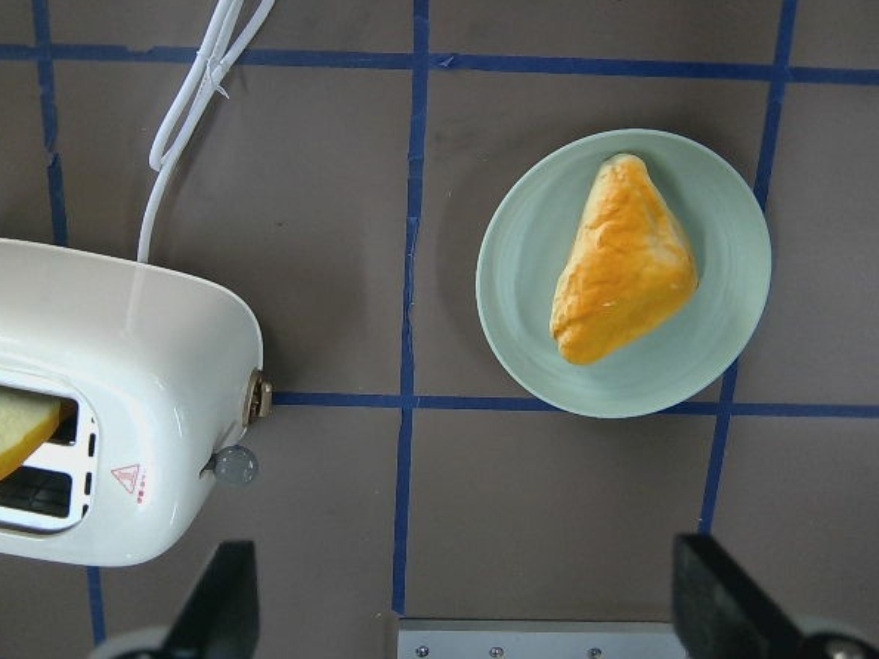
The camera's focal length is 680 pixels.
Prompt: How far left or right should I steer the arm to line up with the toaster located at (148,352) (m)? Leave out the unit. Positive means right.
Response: -0.15

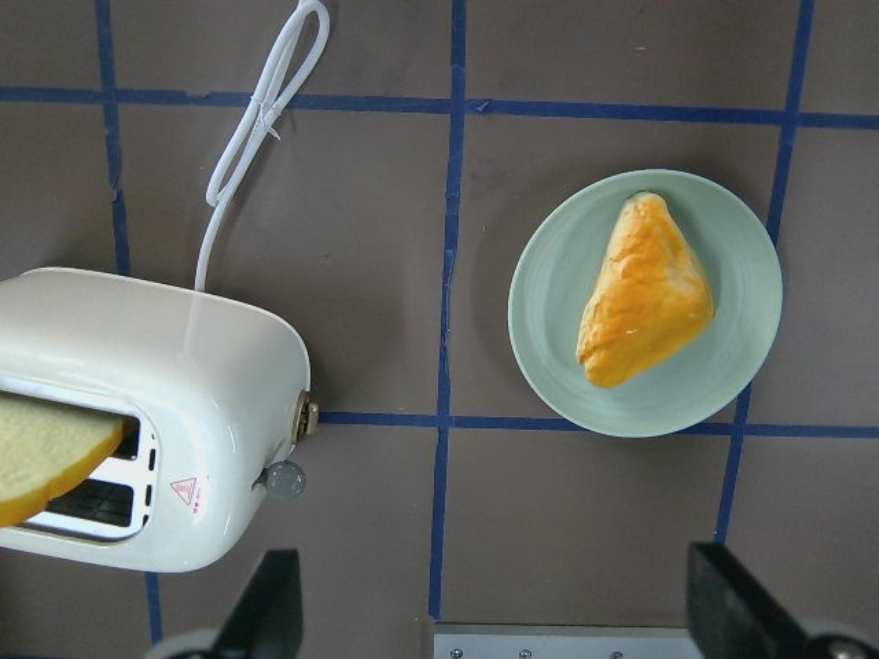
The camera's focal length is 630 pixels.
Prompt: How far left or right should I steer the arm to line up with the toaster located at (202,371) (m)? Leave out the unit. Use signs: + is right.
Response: -0.15

